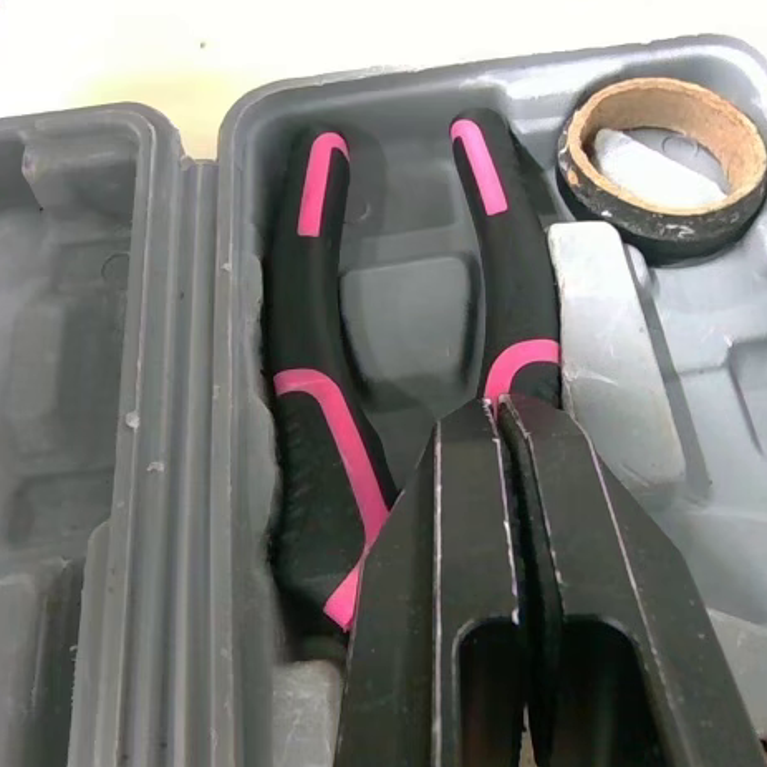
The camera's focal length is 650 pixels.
To grasp the brown tape roll, the gripper must open about 38 mm.
From where the picture was taken, the pliers at [338, 489] is about 92 mm away.
The brown tape roll lies at roughly 115 mm from the camera.
